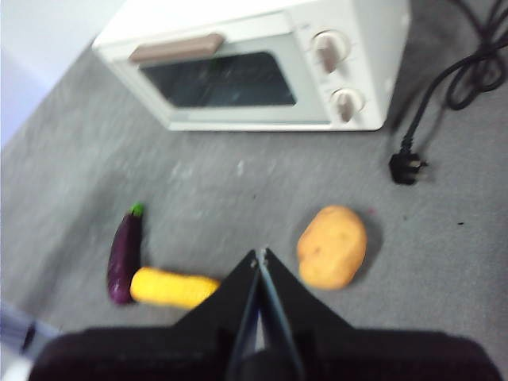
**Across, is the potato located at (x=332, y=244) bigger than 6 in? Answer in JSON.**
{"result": false}

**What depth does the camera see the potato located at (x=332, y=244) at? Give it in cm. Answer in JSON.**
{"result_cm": 35}

